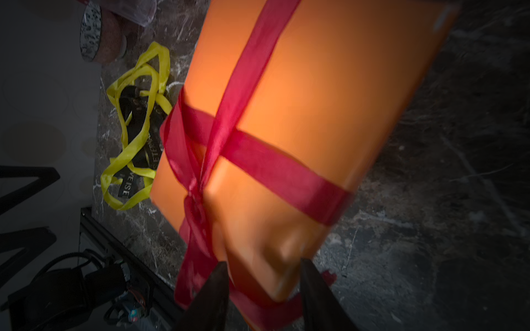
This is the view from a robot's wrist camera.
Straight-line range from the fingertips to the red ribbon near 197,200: 6.1 cm.
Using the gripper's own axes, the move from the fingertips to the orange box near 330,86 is 3.1 cm right, 7.9 cm up and 3.2 cm forward.
